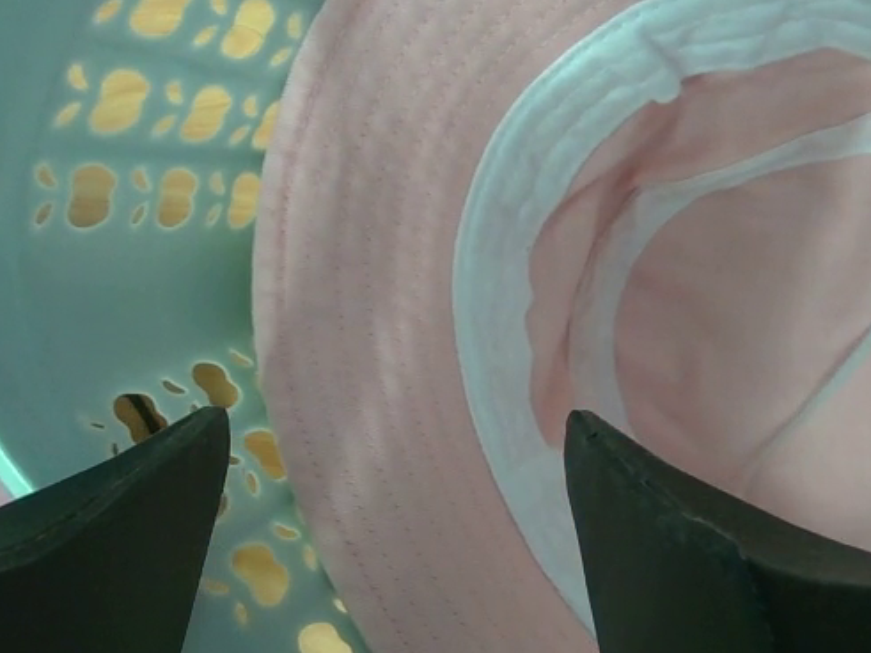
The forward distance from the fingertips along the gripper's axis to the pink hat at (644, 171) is 9.6 cm.
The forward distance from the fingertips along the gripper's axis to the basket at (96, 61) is 3.8 cm.
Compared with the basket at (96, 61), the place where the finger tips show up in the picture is lower.
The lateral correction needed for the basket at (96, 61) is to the left.
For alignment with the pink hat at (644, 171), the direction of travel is right.
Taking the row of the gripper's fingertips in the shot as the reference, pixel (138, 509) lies below it.
